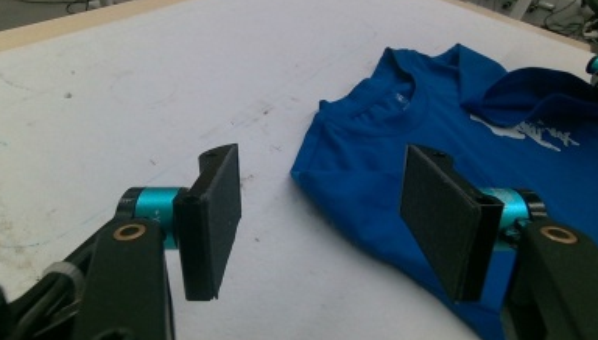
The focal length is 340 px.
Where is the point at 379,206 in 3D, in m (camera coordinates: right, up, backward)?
(0.049, -0.022, -0.210)

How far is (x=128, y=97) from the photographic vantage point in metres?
0.259

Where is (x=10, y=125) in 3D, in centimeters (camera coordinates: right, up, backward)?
(-19.6, 3.0, -22.2)

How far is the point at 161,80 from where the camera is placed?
281 millimetres

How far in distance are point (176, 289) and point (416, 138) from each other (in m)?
0.203

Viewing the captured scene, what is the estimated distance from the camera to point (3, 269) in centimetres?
15.8

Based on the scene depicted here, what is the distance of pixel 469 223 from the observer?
76mm

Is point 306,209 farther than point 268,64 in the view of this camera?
No

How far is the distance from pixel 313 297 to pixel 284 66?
8.82 inches

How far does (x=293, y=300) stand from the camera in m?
0.168

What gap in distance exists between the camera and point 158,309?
0.052 m

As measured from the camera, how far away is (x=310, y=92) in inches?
11.75

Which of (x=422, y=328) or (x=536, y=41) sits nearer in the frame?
(x=422, y=328)

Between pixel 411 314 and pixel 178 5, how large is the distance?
394 millimetres

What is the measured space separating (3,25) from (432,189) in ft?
6.970

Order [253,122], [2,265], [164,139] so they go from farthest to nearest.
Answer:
1. [253,122]
2. [164,139]
3. [2,265]

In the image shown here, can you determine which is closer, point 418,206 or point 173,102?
point 418,206

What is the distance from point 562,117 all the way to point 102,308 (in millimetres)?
392

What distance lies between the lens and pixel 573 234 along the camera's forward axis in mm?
71

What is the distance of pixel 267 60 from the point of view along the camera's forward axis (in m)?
0.328

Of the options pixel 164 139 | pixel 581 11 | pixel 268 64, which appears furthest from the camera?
pixel 581 11

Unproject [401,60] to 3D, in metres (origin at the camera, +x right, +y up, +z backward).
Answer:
(0.099, 0.107, -0.330)

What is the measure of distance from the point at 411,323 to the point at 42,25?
0.403m
